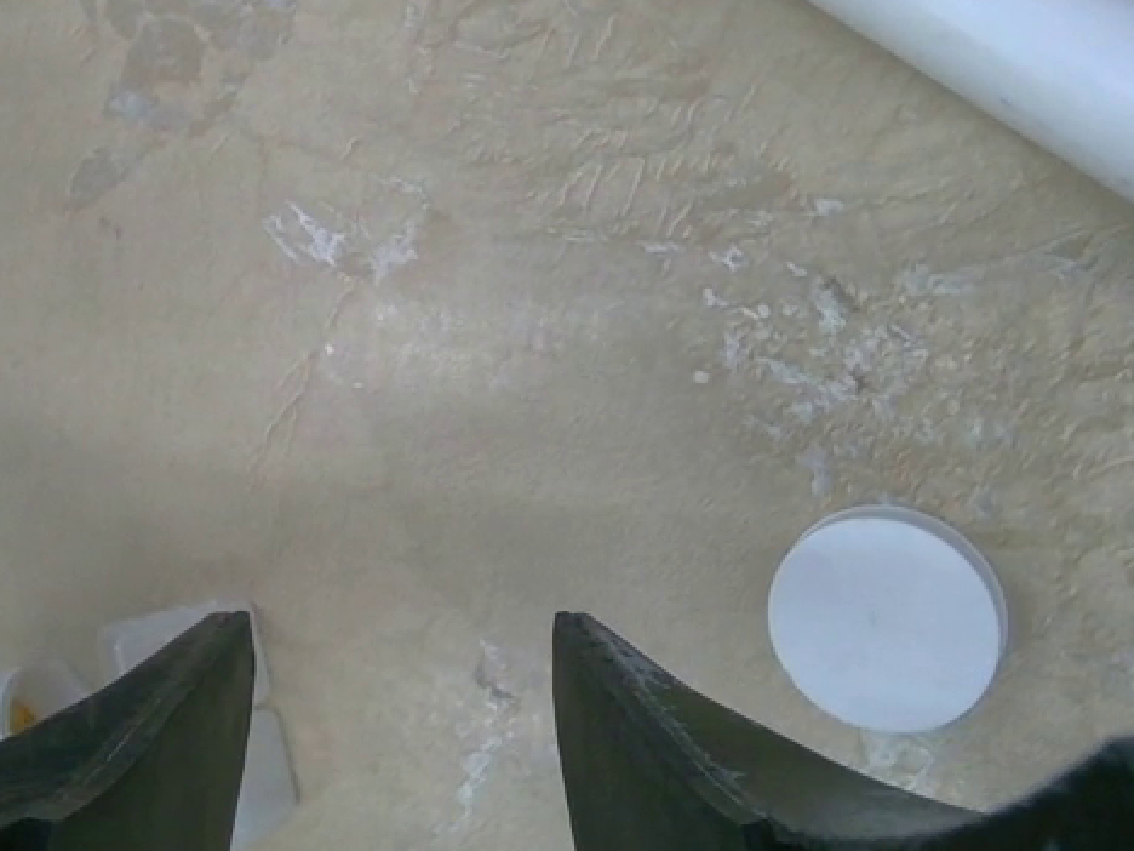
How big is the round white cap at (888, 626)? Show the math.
Physical size ~ 3.9 cm
Opposite edges: (888, 507), (888, 730)
Apparent size = 730 - 507 = 223 px
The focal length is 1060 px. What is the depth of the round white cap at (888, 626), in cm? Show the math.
Distance from the camera = focal length * physical size / apparent size = 1060 * 3.9 / 223 = 18.5 cm
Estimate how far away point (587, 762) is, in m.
0.11
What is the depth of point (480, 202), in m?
0.24
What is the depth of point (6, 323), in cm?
32.2
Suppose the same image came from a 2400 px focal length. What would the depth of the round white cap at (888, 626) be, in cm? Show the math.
Distance from the camera = focal length * physical size / apparent size = 2400 * 3.9 / 223 = 42.0 cm
